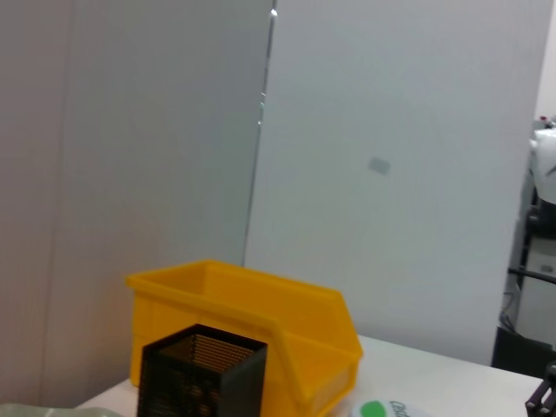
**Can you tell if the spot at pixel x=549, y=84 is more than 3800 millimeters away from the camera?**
No.

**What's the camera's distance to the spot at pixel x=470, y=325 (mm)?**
782 millimeters.

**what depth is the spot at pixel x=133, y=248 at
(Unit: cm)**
60.4 centimeters.

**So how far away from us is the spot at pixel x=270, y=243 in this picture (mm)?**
855 millimeters.

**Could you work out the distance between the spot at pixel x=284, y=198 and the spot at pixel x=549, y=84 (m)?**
2.025 meters.

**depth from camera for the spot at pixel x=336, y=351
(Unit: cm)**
55.8 centimeters.

